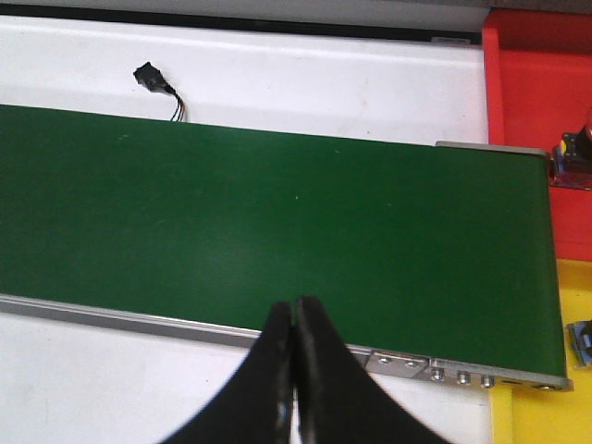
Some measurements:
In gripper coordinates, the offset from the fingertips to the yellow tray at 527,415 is 16 centimetres to the right, 17 centimetres down and 15 centimetres forward.
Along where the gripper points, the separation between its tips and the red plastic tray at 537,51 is 38 centimetres.
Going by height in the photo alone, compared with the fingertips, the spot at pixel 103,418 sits lower.
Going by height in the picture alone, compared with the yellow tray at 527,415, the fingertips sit higher.
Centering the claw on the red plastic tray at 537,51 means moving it 23 centimetres to the right and 6 centimetres up.
